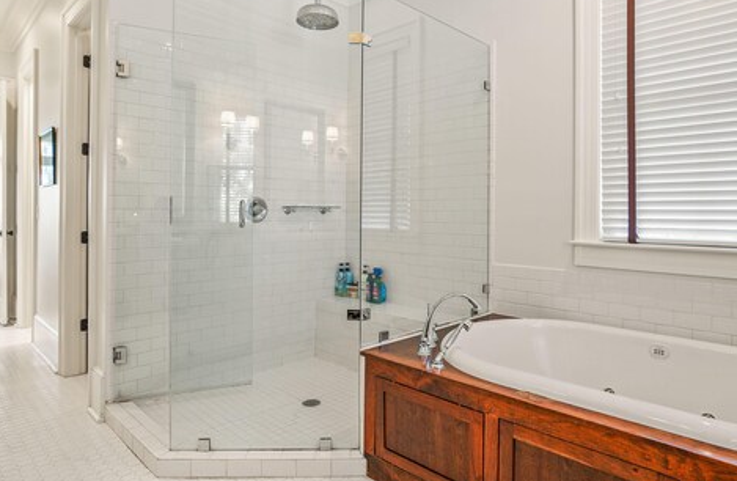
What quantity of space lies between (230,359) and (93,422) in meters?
0.81

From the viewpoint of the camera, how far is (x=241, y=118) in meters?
2.76

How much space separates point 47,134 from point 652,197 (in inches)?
165

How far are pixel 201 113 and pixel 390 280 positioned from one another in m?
1.37

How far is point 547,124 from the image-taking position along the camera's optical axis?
8.83ft

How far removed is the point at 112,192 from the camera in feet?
9.50

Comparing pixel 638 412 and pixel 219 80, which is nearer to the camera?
pixel 638 412

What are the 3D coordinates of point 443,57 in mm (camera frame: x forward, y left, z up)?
(2958, -465, 1117)

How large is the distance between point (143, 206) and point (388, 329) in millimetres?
1666

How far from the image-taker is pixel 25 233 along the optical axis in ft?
15.5

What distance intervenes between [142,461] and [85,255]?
5.50 feet

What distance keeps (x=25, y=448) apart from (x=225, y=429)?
99cm

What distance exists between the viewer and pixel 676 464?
1.30 m

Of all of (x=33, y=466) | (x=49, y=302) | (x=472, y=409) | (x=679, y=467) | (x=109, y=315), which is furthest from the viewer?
(x=49, y=302)

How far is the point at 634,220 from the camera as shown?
94.8 inches

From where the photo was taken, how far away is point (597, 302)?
8.25 ft

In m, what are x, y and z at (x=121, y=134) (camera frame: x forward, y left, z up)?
(2.92, 1.41, 0.62)

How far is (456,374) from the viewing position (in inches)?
74.7

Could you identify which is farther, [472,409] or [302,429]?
[302,429]

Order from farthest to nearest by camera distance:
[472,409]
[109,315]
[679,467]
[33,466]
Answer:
1. [109,315]
2. [33,466]
3. [472,409]
4. [679,467]

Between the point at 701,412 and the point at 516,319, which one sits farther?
the point at 516,319

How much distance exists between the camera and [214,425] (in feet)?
7.90

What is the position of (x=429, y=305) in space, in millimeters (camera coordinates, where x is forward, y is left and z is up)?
(2743, -348, -361)
